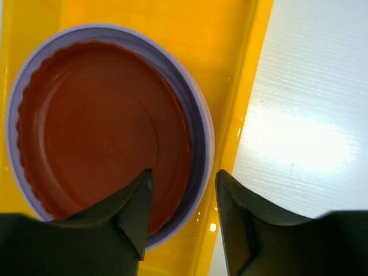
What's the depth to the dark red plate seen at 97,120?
202 millimetres.

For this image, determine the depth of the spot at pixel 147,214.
123 millimetres.

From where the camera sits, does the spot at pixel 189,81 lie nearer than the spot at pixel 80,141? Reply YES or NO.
YES.

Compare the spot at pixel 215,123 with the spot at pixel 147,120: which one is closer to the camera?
The spot at pixel 147,120.

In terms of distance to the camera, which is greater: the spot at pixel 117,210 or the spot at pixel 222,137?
The spot at pixel 222,137.

